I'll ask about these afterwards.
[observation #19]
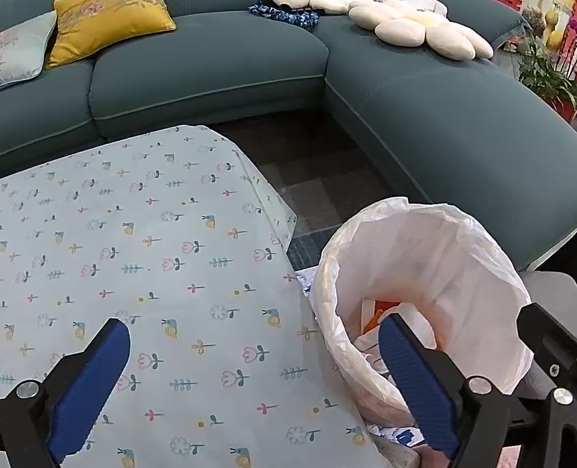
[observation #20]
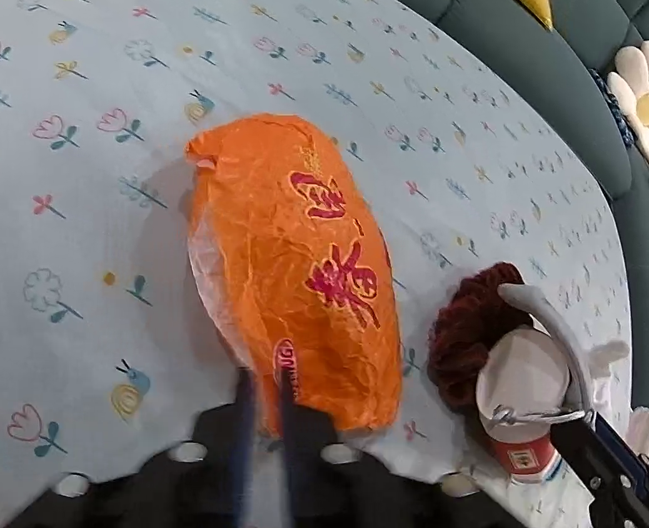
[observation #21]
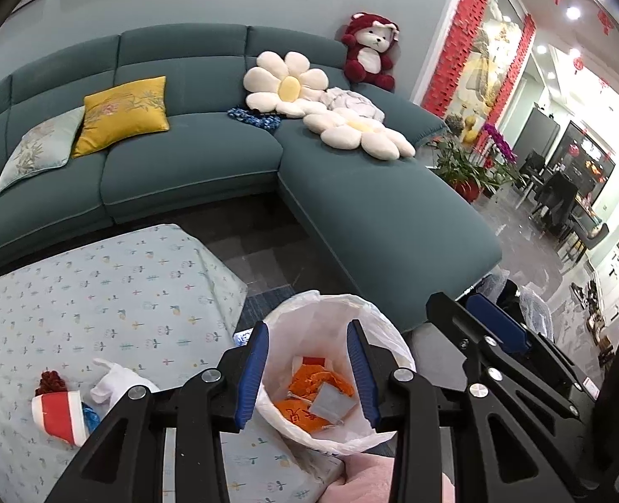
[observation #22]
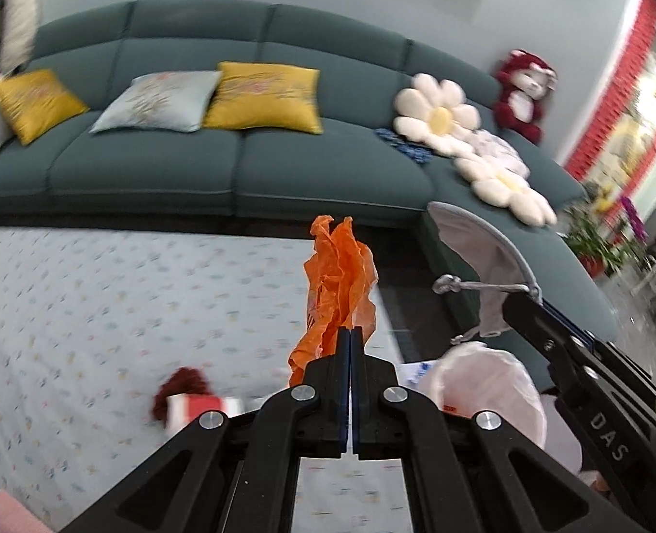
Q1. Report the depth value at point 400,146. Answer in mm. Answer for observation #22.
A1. 1128

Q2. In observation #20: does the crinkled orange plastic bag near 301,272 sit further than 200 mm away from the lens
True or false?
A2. False.

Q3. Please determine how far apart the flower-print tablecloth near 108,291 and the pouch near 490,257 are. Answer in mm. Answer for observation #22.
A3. 515

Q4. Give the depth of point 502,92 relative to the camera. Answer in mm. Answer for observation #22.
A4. 1388

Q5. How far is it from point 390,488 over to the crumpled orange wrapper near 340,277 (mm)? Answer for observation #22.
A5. 323

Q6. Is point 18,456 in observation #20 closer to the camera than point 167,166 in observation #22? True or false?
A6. True.

